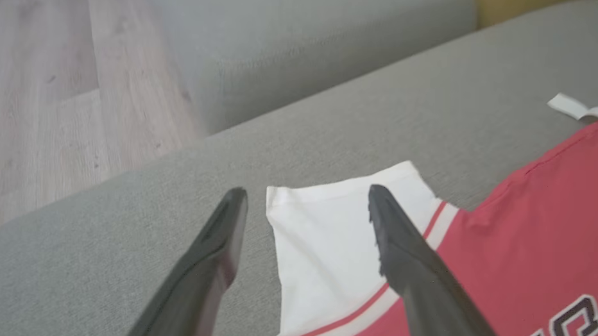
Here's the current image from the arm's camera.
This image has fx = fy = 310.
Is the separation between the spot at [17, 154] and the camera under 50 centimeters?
no

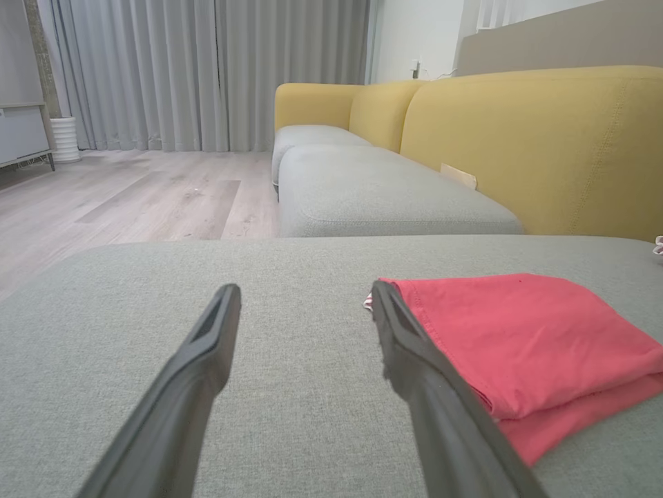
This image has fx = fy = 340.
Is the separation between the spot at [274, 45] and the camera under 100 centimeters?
no

